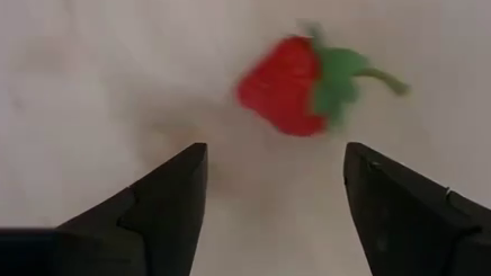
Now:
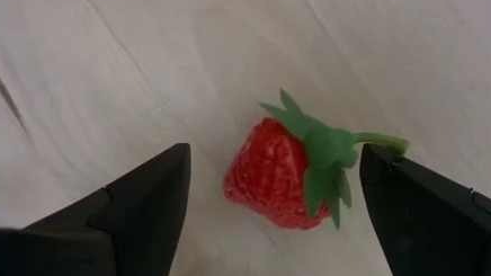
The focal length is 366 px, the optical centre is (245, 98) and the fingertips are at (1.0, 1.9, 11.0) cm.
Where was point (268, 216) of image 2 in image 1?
[273, 121]
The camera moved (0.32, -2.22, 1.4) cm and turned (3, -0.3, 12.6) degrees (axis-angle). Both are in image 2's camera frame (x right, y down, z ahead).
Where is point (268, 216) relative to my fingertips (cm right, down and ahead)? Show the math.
In image 1: (273, 121)
Lens distortion: small
Corrected for the turn = (273, 121) rotated by (-3, 0.3, -12.6) degrees = (282, 133)
Parallax in y = 133 - 216 = -83 px
Pixels from centre = 133 - 98 = 35 px
Depth = (focal length * move down - pixels from centre * move ahead) / parallax = (366 * (-2.22) - 35 * 1.4) / (-83) = (-812.52 - 49) / (-83) = -861.52 / (-83) = 10.4 cm
Right of the camera = (x - centre x) * depth / focal length = (268 - 245) * 10.4 / 366 = 0.7 cm
Down from the camera = (y - centre y) * depth / focal length = (216 - 98) * 10.4 / 366 = 3.4 cm
Offset = (right, down, depth) - fingertips = (0.7, 3.4, 10.4) - (1.0, 1.9, 11.0) = (-0.3, 1.5, -0.6) cm
Between the fingers? maybe
